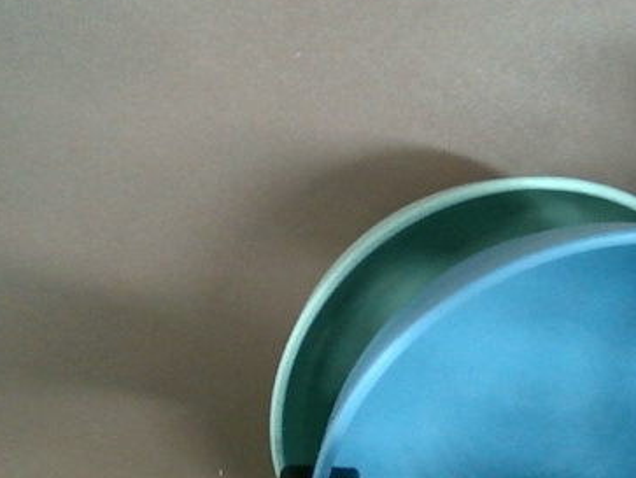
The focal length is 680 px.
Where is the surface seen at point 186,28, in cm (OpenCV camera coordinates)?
(-3.7, -6.0, 20.1)

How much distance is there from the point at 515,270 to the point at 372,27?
108 millimetres

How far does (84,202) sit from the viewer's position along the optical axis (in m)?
0.21

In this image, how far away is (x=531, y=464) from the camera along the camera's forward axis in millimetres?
186

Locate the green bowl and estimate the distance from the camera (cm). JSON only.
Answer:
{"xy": [353, 310], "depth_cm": 20.0}

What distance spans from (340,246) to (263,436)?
7.3 cm

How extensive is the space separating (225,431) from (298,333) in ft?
0.25

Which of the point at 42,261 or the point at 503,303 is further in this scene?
the point at 42,261

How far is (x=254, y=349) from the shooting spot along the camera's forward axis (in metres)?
0.23

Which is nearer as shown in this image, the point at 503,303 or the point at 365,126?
the point at 503,303

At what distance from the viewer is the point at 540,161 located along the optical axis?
0.22 m

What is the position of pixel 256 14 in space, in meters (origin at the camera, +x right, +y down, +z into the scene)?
(-0.017, -0.065, 0.201)

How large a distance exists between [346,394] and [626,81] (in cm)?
14.6

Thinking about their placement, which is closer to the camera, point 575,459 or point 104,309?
point 575,459

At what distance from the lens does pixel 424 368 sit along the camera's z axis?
6.99 inches

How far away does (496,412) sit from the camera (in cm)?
18.4

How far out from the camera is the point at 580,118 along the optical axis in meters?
0.21

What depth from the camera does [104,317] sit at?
0.721 ft
